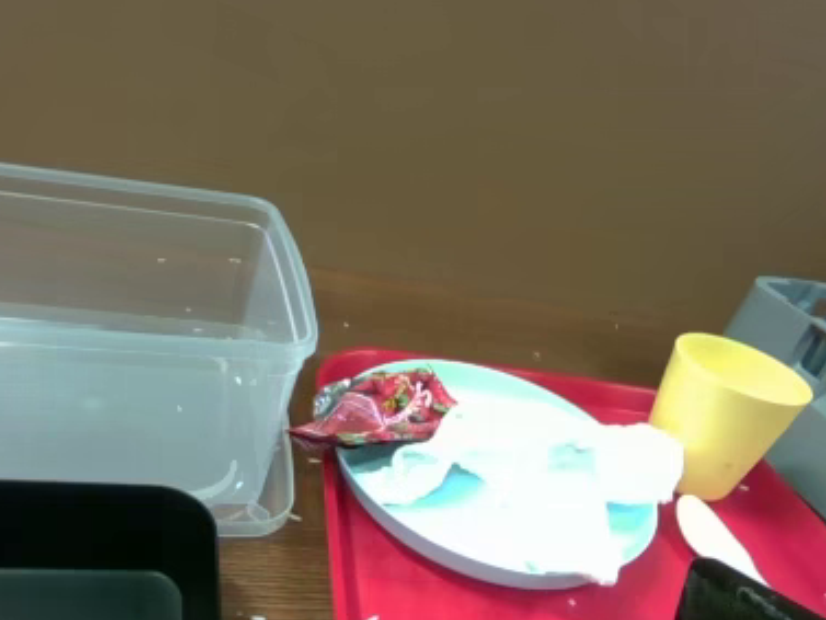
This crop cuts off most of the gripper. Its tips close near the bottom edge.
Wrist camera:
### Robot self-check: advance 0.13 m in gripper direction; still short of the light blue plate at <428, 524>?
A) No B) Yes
B) Yes

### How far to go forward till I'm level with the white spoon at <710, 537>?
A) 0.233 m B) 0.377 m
A) 0.233 m

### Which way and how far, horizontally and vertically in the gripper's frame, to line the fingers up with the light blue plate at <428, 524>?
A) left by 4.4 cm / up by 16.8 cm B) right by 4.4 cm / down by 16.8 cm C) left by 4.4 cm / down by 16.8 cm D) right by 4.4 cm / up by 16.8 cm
B) right by 4.4 cm / down by 16.8 cm

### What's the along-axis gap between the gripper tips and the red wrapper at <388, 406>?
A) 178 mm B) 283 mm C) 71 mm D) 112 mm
B) 283 mm

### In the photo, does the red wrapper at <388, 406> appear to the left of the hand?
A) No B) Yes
A) No

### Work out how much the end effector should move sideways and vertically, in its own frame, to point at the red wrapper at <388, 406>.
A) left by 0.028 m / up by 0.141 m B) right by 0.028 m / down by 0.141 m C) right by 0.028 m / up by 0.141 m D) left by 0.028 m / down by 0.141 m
B) right by 0.028 m / down by 0.141 m

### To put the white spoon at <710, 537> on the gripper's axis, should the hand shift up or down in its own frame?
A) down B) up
A) down

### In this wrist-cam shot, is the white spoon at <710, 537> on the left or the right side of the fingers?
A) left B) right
B) right

